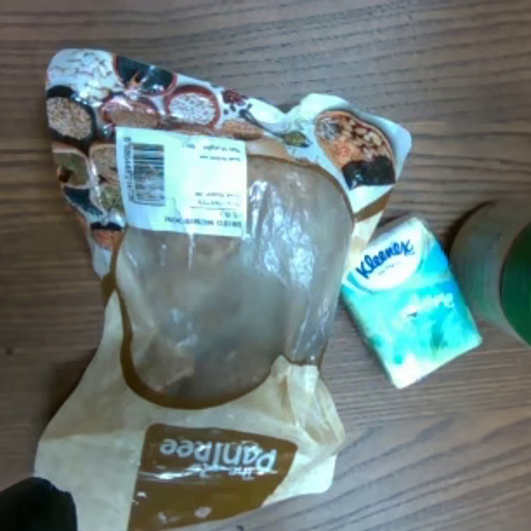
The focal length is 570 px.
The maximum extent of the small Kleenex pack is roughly 73 millimeters.
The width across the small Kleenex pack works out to 52 millimeters.
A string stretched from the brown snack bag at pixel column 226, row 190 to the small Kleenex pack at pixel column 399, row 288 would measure 98 millimeters.
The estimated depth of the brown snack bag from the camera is 221 millimeters.
